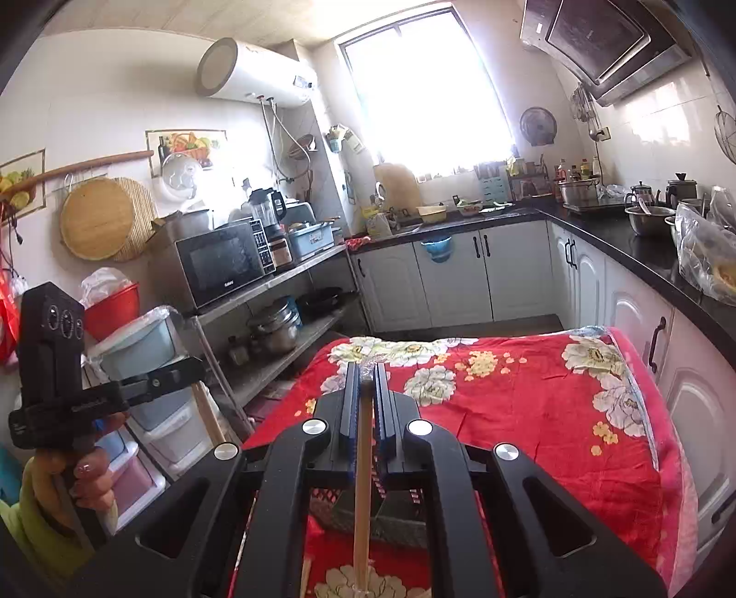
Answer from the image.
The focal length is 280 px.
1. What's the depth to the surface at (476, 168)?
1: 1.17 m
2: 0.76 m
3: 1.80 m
3
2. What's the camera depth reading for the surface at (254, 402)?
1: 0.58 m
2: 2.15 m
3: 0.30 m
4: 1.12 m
4
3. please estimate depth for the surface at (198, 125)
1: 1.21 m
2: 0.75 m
1
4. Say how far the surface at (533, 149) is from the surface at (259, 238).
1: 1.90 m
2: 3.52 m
1
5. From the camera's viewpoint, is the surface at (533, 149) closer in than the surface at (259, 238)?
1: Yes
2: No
2
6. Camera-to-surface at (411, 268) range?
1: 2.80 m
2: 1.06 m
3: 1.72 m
3
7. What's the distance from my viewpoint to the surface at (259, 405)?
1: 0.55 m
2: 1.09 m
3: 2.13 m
2
